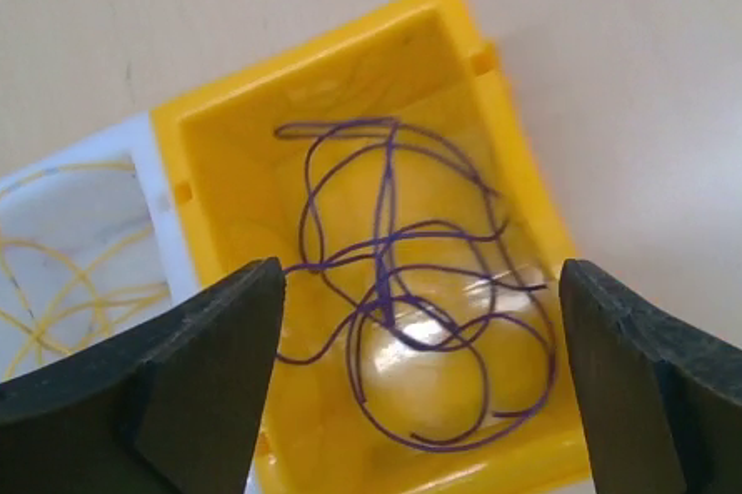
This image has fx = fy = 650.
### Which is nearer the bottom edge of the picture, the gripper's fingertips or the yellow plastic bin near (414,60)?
the gripper's fingertips

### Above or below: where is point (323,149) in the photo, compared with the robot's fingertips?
above

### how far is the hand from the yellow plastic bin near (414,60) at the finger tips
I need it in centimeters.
12.4

